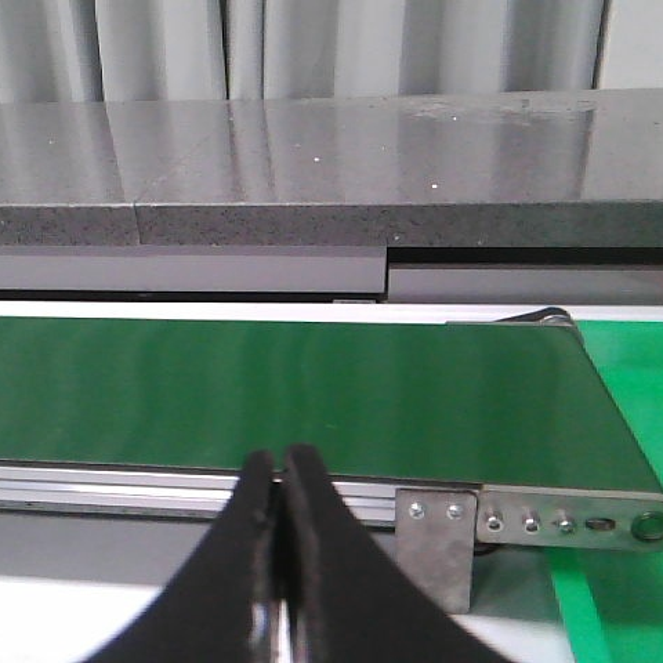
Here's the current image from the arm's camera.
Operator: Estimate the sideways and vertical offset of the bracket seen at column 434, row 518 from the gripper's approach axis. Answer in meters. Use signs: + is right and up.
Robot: [0.064, -0.114]
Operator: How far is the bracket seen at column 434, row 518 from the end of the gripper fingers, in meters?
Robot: 0.196
